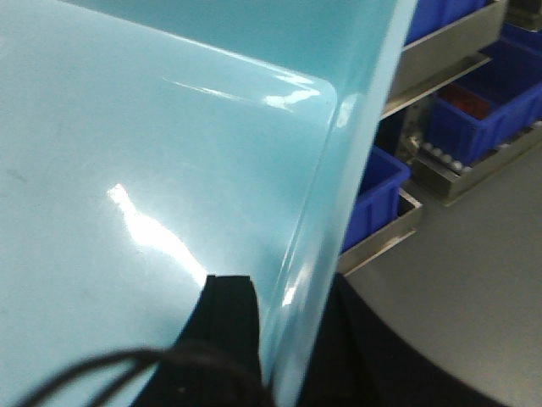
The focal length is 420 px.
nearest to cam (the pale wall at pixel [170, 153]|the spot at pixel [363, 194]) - the pale wall at pixel [170, 153]
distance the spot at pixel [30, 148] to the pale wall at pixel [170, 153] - 6 centimeters
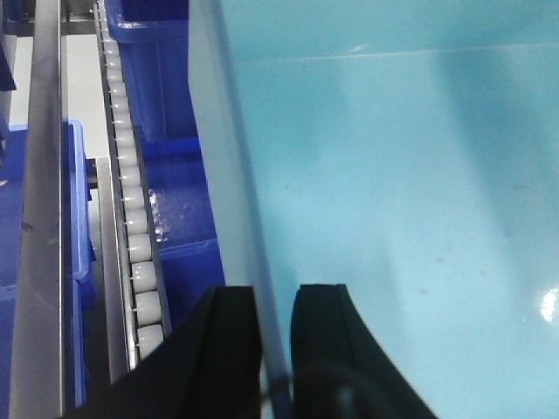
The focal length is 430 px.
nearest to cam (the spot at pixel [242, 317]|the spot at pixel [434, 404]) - the spot at pixel [242, 317]
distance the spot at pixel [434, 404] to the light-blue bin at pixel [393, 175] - 11 centimeters
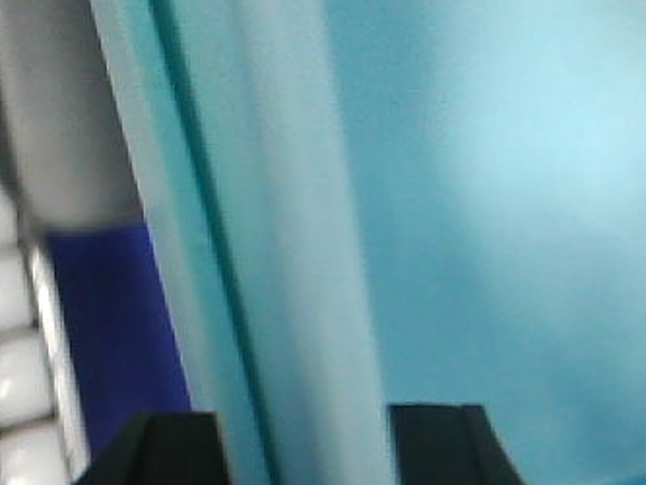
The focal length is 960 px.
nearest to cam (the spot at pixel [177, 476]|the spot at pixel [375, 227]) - the spot at pixel [177, 476]
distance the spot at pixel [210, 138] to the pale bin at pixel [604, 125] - 15 centimeters
